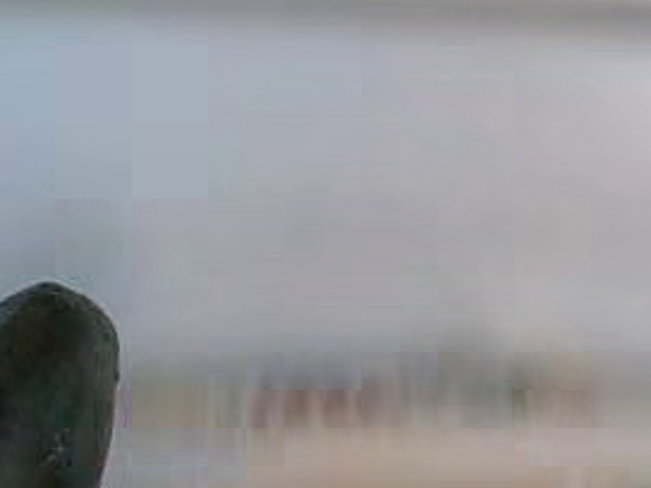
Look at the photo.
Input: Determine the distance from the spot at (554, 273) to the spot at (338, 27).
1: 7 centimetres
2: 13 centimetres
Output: 1
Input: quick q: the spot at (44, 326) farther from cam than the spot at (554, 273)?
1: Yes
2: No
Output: 2
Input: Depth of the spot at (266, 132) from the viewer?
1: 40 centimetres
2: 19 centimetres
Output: 2
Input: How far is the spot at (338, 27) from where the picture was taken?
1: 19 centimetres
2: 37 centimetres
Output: 1
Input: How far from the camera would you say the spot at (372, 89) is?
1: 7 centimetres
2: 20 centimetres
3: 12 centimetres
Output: 2
